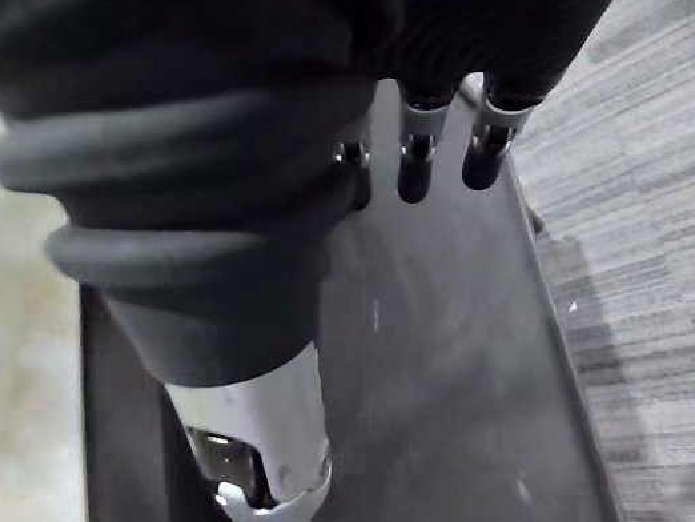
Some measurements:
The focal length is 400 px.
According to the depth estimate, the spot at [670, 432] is 513 mm from the camera.
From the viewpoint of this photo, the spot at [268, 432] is 68 mm away.
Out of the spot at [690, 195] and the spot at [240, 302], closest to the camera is the spot at [240, 302].
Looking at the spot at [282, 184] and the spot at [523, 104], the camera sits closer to the spot at [282, 184].
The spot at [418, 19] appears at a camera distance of 63 mm.
